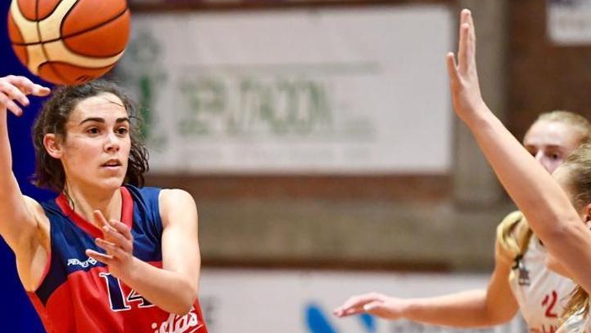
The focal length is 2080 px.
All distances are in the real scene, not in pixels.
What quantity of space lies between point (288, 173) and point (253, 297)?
810 millimetres

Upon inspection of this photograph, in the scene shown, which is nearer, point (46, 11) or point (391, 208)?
point (46, 11)

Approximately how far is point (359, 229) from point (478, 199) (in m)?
0.81

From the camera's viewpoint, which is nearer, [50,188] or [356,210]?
[50,188]

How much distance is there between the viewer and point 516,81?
12.1 m

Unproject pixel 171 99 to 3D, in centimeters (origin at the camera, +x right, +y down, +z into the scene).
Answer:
(-77, -42, 1289)

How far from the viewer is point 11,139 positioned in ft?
37.0

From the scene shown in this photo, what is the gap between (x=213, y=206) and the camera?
1275 centimetres

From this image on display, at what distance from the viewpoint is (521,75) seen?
12.1m

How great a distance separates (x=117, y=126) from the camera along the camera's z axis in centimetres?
568

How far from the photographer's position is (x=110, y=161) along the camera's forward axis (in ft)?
18.3

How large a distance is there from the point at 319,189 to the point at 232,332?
103 centimetres

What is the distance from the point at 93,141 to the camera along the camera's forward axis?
5587 millimetres

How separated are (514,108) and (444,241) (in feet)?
2.87

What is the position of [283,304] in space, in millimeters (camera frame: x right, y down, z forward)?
(-72, 807, 12217)

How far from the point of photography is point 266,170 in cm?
1267

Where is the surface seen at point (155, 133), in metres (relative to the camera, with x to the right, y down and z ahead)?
(-0.87, -0.21, 12.95)

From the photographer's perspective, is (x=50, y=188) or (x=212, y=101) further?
(x=212, y=101)

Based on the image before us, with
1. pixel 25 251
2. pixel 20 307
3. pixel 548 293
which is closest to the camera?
pixel 25 251

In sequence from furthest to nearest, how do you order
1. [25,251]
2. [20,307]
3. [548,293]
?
[20,307]
[548,293]
[25,251]

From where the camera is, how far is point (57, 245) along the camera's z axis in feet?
18.1

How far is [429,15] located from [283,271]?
68.2 inches

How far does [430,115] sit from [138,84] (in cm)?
199
